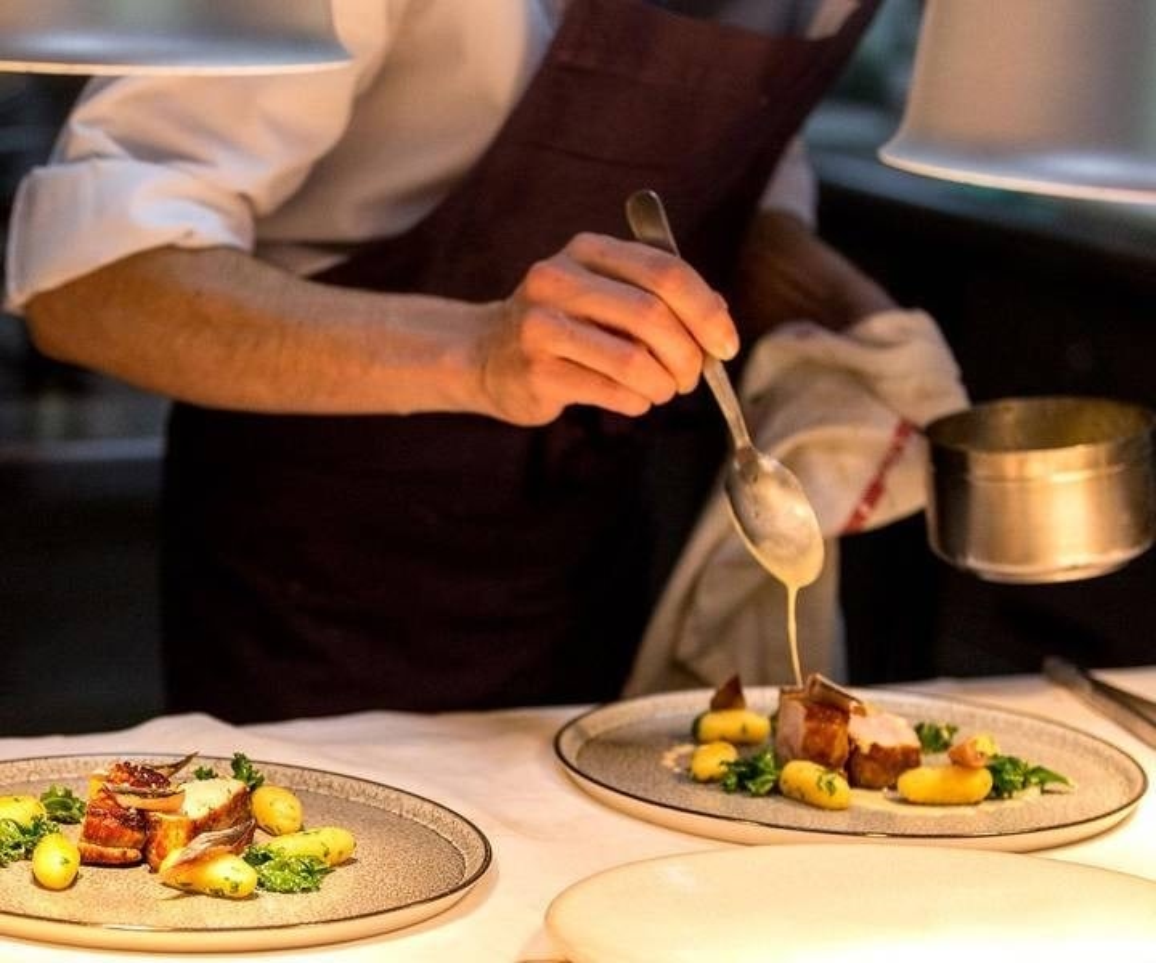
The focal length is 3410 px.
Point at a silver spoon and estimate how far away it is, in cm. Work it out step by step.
Location: (747, 466)
Edges: (636, 191), (800, 586)
Span in pixels = √((800 − 636)² + (586 − 191)²) = 428 px
True span ≈ 21.5 cm
Depth = focal length × true span ÷ span in pixels = 3410 × 21.5 ÷ 428 = 171.3 cm
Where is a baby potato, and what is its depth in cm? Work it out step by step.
Location: (944, 785)
Edges: (896, 785), (991, 785)
Span in pixels = 991 − 896 = 95 px
True span ≈ 4.4 cm
Depth = focal length × true span ÷ span in pixels = 3410 × 4.4 ÷ 95 = 157.9 cm
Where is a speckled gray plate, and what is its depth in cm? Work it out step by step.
Location: (679, 803)
Edges: (564, 764), (1142, 793)
Span in pixels = √((1142 − 564)² + (793 − 764)²) = 579 px
True span ≈ 27.2 cm
Depth = focal length × true span ÷ span in pixels = 3410 × 27.2 ÷ 579 = 160.2 cm
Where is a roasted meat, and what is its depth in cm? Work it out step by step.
Location: (156, 812)
Edges: (81, 827), (248, 796)
Span in pixels = √((248 − 81)² + (827 − 796)²) = 170 px
True span ≈ 7.2 cm
Depth = focal length × true span ÷ span in pixels = 3410 × 7.2 ÷ 170 = 144.4 cm
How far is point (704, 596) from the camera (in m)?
2.021
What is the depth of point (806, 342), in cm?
200.0
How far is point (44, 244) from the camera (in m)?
1.812
